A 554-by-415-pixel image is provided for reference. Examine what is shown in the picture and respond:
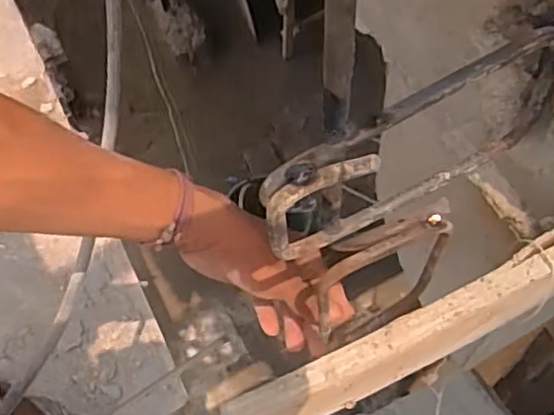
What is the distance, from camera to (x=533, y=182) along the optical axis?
346mm

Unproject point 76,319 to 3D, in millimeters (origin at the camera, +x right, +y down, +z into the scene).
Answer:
(-355, 199, 1168)

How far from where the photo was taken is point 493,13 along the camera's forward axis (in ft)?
0.995

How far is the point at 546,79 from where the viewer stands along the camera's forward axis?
305 millimetres

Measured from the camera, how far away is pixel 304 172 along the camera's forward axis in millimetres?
252

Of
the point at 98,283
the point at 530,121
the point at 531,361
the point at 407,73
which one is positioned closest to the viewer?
the point at 530,121

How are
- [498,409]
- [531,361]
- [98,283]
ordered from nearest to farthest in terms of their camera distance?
[98,283], [498,409], [531,361]

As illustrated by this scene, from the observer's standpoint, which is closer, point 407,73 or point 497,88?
point 497,88

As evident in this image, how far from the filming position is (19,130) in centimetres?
33.5

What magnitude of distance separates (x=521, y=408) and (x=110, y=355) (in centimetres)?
130.0

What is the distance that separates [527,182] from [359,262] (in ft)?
0.329

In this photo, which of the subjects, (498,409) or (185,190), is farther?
(498,409)

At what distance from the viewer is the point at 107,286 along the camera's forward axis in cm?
120.8

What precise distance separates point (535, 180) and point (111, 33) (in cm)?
32.9

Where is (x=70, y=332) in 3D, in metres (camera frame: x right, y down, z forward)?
(-0.363, 0.221, 1.160)

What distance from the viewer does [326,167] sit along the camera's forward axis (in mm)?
255

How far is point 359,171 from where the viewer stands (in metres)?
0.267

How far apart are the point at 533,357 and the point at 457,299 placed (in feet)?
5.501

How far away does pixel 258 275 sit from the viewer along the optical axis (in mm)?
458

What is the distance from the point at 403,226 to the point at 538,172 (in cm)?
7.9

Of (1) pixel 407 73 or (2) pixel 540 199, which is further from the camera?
(1) pixel 407 73

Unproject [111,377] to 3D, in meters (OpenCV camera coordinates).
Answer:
(-0.282, 0.289, 1.119)

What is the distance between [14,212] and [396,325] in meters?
0.213
